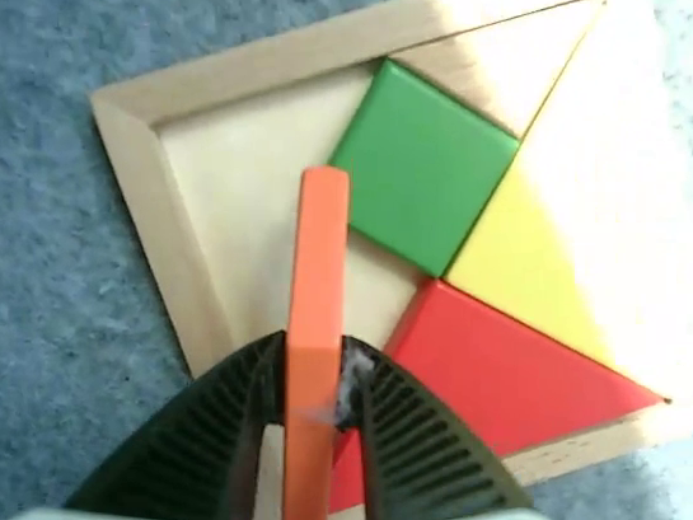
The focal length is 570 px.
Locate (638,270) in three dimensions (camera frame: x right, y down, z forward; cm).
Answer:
(7.1, 0.2, 14.1)

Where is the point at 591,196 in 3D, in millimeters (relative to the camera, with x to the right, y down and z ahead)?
(57, -15, 134)

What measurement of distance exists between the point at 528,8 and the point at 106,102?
3.62 inches

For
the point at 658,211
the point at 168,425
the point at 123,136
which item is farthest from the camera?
the point at 658,211

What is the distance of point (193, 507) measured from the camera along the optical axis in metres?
0.078

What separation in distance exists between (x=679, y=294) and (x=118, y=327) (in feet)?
0.460

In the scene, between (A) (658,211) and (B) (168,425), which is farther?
(A) (658,211)

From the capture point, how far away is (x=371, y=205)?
0.417 feet

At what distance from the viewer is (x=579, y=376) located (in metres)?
0.141

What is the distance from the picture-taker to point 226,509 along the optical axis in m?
0.078

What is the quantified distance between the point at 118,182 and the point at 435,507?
96mm

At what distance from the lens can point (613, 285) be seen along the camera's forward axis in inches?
5.48

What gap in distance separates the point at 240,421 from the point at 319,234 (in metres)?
0.035

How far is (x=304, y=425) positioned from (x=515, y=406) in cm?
6.1

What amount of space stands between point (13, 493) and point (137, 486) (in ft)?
0.289

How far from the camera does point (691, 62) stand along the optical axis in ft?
0.444

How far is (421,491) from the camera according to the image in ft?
0.273

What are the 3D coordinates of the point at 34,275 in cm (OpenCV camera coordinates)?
(-7.2, 0.3, 13.3)

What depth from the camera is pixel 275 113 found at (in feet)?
0.418

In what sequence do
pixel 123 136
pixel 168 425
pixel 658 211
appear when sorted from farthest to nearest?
pixel 658 211
pixel 123 136
pixel 168 425

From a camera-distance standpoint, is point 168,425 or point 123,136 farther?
point 123,136

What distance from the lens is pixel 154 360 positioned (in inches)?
5.53

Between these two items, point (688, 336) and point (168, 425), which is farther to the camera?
point (688, 336)
